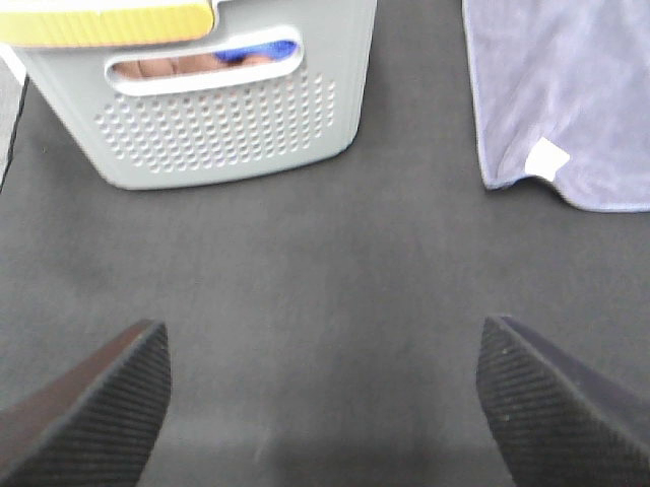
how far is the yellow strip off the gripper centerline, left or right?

8.4 cm to the left

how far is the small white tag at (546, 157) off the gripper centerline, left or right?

19.4 cm to the right

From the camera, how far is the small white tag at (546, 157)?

42.8 cm

